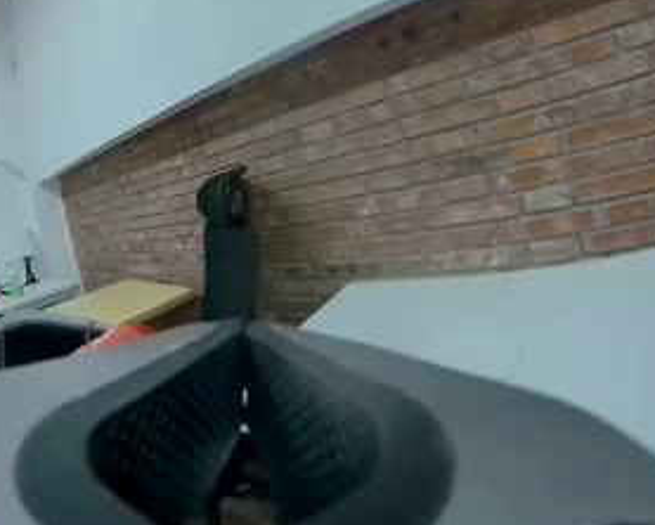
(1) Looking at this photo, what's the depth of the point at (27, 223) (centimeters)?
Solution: 174 cm
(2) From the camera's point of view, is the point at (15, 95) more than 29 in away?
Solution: yes
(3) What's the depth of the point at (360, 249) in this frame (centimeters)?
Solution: 101 cm
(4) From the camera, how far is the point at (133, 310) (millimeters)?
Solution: 1216 mm
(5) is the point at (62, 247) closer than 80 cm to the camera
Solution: no
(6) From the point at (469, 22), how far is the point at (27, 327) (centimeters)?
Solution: 92 cm
